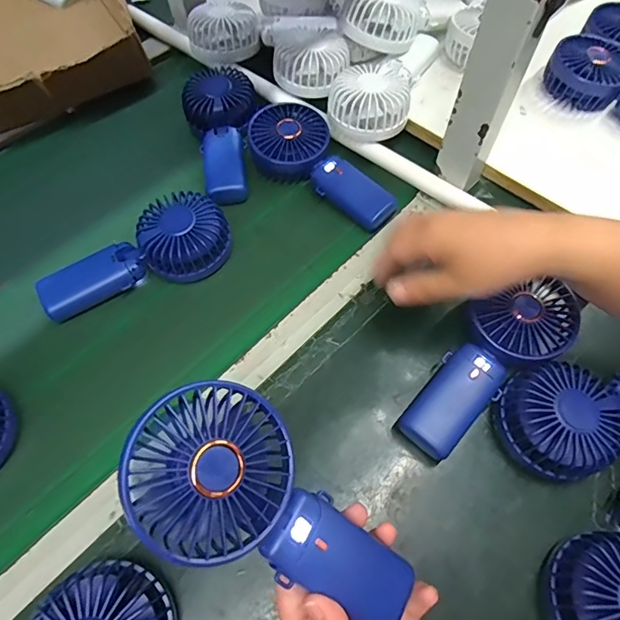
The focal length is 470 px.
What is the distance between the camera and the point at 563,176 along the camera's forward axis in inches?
22.02

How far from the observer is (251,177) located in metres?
0.522

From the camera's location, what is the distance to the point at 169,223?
17.27 inches

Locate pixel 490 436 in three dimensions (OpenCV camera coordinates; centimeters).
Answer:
(14.8, 10.4, 38.2)

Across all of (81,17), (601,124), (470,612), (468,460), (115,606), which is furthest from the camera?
(81,17)

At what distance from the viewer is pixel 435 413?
362mm

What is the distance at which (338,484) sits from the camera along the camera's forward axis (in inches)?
14.32

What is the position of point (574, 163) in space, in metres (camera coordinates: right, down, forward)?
(0.310, -0.172, 0.547)

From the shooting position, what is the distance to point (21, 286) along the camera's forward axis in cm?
46.1

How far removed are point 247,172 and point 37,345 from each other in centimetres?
27.7

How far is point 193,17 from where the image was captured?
0.556 metres

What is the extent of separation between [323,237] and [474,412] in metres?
0.232

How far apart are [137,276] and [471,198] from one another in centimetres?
33.6

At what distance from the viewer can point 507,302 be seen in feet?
1.268

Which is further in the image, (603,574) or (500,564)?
(500,564)

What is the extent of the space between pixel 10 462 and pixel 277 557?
273 millimetres

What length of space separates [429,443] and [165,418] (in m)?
0.198

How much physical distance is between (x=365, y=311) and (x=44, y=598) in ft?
1.026

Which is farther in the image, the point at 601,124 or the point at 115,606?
the point at 601,124

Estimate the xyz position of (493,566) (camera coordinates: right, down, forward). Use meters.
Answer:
(0.133, 0.186, 0.337)

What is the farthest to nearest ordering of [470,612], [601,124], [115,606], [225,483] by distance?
1. [601,124]
2. [470,612]
3. [115,606]
4. [225,483]

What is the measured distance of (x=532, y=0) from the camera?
1.050ft

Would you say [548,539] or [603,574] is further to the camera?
[548,539]
